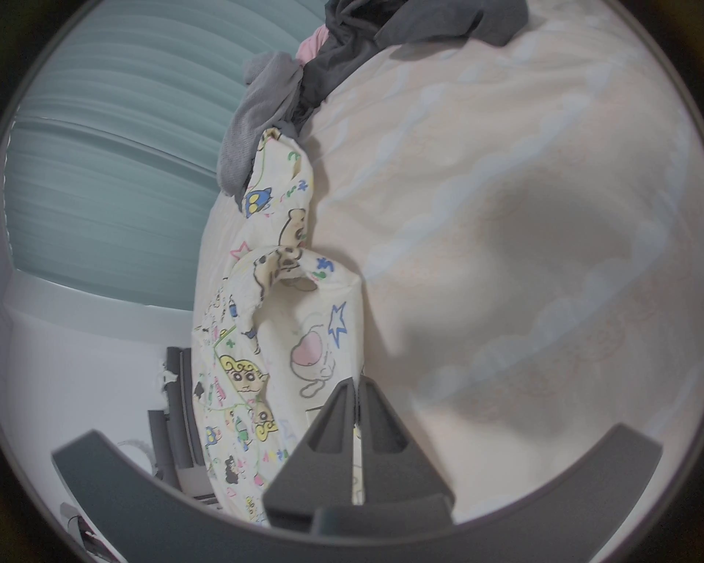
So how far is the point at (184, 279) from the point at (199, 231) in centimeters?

About 64.3 cm.

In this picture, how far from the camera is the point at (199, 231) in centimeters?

About 126.5 cm.

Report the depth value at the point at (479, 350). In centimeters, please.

About 6.7 cm.

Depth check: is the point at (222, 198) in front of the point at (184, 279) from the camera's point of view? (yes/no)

Yes.

